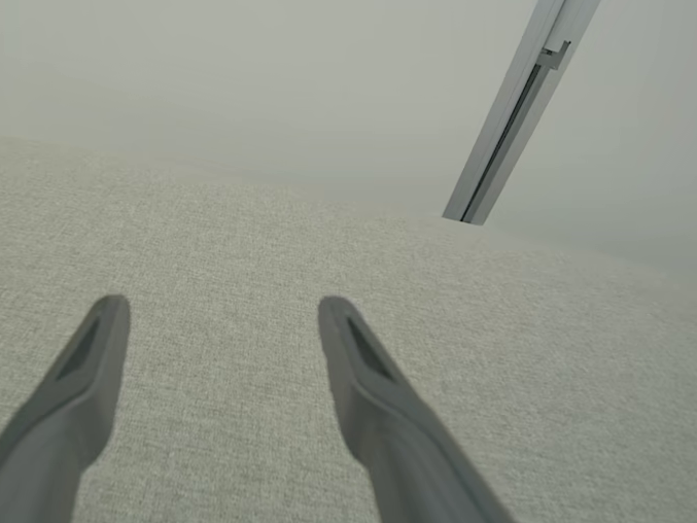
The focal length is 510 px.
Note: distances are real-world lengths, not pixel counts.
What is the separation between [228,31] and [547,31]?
408 mm

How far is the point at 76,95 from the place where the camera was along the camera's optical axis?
0.698 meters

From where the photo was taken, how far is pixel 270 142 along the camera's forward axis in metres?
0.750

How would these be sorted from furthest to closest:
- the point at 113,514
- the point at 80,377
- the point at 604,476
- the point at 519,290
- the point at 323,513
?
the point at 519,290 → the point at 604,476 → the point at 323,513 → the point at 113,514 → the point at 80,377

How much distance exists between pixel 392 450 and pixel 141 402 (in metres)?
0.161

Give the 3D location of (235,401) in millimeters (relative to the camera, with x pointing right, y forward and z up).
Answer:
(-49, 217, -61)

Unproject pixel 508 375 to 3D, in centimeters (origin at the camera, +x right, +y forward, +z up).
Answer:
(8.3, 28.9, -6.0)

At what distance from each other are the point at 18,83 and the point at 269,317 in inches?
26.83

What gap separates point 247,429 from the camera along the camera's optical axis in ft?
0.681

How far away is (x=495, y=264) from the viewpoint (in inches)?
16.38

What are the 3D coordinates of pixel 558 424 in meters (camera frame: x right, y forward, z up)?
(0.100, 0.267, -0.079)

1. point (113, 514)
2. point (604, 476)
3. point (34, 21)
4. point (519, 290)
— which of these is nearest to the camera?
point (113, 514)

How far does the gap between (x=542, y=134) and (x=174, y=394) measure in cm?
69.8

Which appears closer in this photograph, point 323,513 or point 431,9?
point 323,513

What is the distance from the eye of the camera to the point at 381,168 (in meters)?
0.782

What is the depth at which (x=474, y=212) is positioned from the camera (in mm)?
835

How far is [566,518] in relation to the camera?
0.223 m

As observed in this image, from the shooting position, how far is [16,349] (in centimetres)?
20.5

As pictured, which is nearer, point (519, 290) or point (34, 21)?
point (519, 290)

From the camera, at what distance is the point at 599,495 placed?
23.8cm

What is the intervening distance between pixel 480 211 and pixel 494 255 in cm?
42.1

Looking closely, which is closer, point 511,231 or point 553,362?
point 553,362

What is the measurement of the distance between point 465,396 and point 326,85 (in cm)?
55.4
